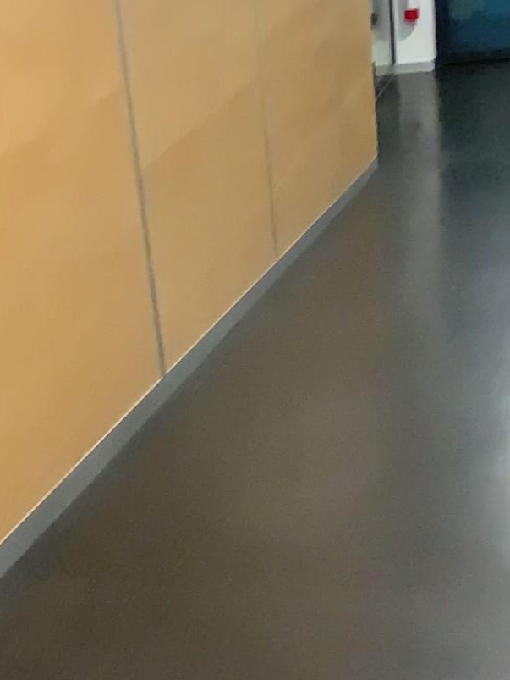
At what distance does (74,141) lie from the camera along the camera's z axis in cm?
348

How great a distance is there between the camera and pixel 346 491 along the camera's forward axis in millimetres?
3318

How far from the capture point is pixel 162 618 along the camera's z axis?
273cm

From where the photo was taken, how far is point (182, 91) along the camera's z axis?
4.41 meters

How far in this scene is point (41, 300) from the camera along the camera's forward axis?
3.27 m

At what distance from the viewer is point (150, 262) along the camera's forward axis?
409 centimetres

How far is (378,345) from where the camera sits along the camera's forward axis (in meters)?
4.50

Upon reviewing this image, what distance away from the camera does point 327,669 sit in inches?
98.1

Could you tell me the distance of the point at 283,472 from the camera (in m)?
3.46
